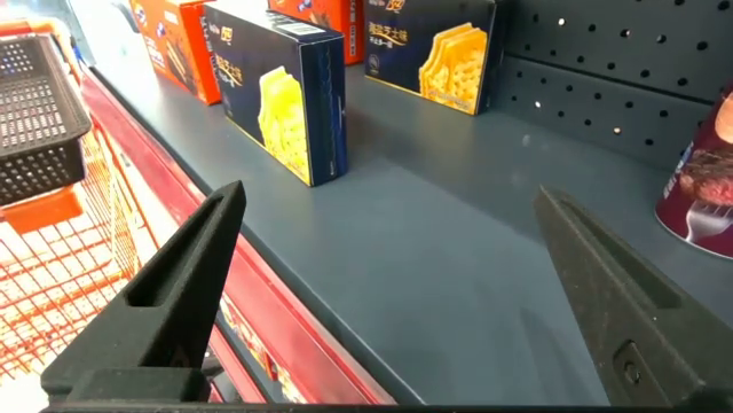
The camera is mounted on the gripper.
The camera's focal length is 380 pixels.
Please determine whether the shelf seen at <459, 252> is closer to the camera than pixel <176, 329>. no
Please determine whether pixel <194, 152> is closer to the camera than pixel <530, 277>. no
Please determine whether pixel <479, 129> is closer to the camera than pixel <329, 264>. no
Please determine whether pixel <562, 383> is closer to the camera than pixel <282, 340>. yes
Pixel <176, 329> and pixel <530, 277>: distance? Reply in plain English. About 0.206 m.
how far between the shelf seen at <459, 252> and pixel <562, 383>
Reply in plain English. Best guess: 0.090 m.
